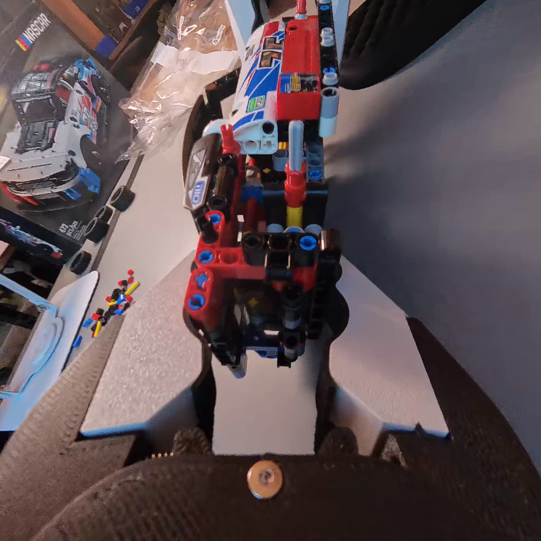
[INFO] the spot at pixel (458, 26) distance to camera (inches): 9.8
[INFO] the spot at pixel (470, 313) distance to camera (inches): 5.6
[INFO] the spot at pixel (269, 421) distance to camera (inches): 6.9
